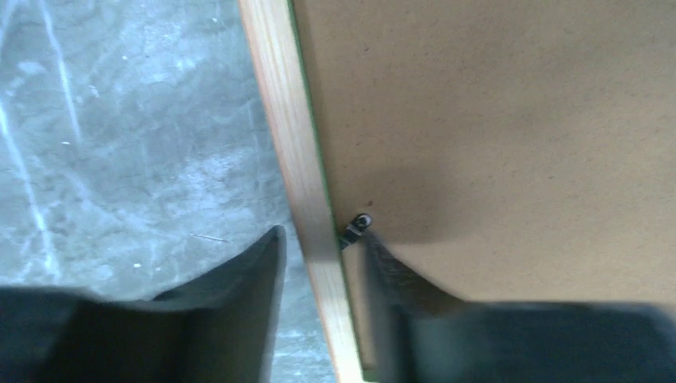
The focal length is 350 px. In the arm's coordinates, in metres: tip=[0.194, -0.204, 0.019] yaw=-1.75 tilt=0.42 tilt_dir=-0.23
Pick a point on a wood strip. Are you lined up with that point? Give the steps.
Wood strip: at (306, 179)
Spot straight below the gripper: (322, 234)
Error right in the picture ≈ -0.006 m
Error up in the picture ≈ 0.031 m
Picture right, in the arm's axes = (cos(yaw), sin(yaw)) = (cos(-1.75), sin(-1.75)) = (-0.178, -0.984)
Picture up, in the arm's axes = (-sin(yaw), cos(yaw)) = (0.984, -0.178)
Move = error right · picture right + error up · picture up = -0.006 · (-0.178, -0.984) + 0.031 · (0.984, -0.178) = (0.032, 0.000) m
Goal = tip + move = (0.194, -0.204) + (0.032, 0.000) = (0.226, -0.204) m
Length of the move = √(0.032² + 0.000²) = 0.032 m
Lined up (within 0.02 m)? 0.032 ≥ 0.02, so no
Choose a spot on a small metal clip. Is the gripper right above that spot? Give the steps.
Small metal clip: at (359, 223)
Spot straight below the gripper: (322, 234)
Error right in the picture ≈ 0.016 m
Error up in the picture ≈ 0.002 m
Picture right, in the arm's axes = (cos(yaw), sin(yaw)) = (cos(-1.75), sin(-1.75)) = (-0.178, -0.984)
Picture up, in the arm's axes = (-sin(yaw), cos(yaw)) = (0.984, -0.178)
Move = error right · picture right + error up · picture up = 0.016 · (-0.178, -0.984) + 0.002 · (0.984, -0.178) = (-0.001, -0.016) m
Goal = tip + move = (0.194, -0.204) + (-0.001, -0.016) = (0.193, -0.220) m
Length of the move = √((-0.001)² + (-0.016)²) = 0.016 m
Lined up (within 0.02 m)? 0.016 < 0.02, so yes
